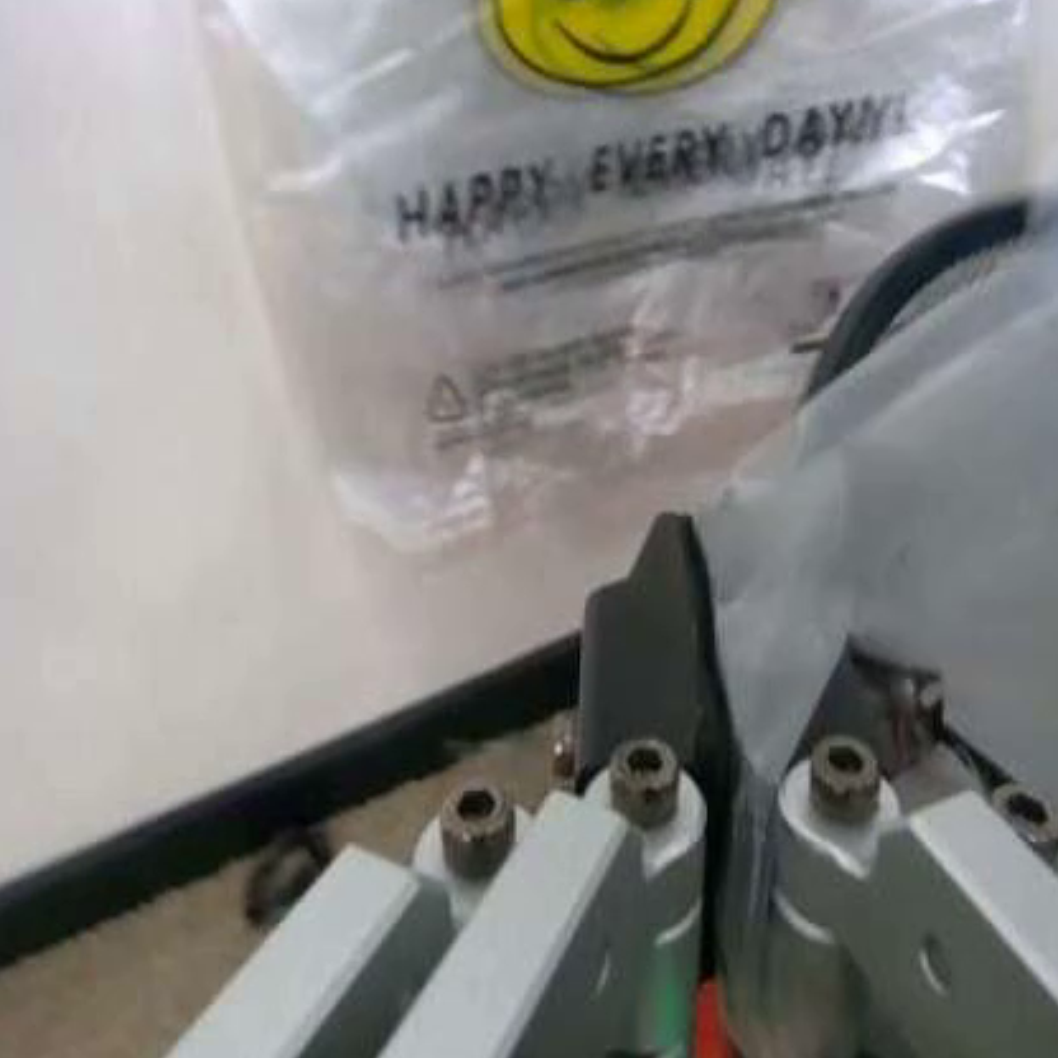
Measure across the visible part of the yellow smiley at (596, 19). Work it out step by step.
Real size ~ 12.1 cm
Edge pixels: (484, 19), (764, 19)
Size in pixels = 764 - 484 = 280 px
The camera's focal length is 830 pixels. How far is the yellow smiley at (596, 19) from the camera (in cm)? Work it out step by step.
Depth = focal length * real size / size in pixels = 830 * 12.1 / 280 = 35.9 cm
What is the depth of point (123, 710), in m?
0.465
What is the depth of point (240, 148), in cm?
31.5
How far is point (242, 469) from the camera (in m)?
0.427
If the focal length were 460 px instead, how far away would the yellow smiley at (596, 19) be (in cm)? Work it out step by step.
Depth = focal length * real size / size in pixels = 460 * 12.1 / 280 = 19.9 cm
